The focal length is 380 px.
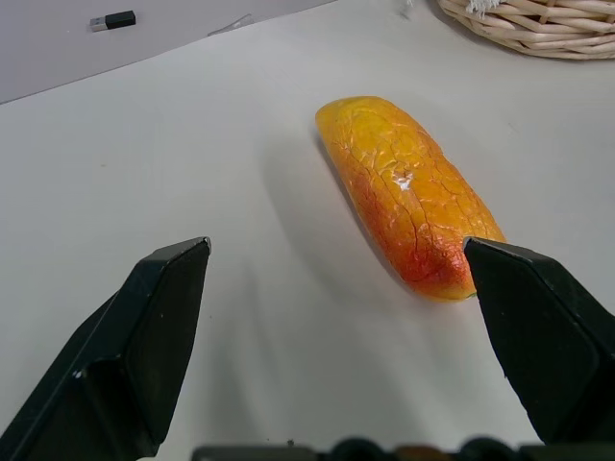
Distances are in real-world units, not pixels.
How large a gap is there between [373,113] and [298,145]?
0.055 m

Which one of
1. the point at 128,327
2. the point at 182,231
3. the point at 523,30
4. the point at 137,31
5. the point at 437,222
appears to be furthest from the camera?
the point at 137,31

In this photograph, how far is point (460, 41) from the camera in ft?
0.876

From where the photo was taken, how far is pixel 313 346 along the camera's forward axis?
155 mm

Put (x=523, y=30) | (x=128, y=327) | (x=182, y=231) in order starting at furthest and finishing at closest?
(x=523, y=30) → (x=182, y=231) → (x=128, y=327)

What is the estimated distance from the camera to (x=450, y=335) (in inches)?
5.95

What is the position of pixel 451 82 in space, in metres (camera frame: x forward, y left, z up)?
(0.243, -0.093, 0.098)

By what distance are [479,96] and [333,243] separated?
14.0 cm

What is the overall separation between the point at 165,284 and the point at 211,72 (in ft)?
0.771

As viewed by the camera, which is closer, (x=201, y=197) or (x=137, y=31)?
(x=201, y=197)

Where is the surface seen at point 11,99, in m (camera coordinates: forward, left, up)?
(0.271, 0.215, 0.097)

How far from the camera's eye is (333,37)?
282 millimetres

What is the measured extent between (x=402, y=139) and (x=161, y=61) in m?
0.208

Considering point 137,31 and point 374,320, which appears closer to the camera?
point 374,320

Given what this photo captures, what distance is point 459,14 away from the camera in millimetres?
267

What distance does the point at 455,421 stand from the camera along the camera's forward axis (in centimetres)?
13.3

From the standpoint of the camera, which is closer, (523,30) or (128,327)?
(128,327)

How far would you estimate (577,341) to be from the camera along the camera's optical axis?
0.063 meters

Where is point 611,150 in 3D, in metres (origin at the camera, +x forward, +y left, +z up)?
(0.200, -0.164, 0.044)

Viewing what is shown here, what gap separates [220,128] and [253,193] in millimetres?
59

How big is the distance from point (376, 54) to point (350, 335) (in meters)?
0.205

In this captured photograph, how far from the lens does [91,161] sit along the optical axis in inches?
8.89

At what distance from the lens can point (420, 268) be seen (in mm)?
152
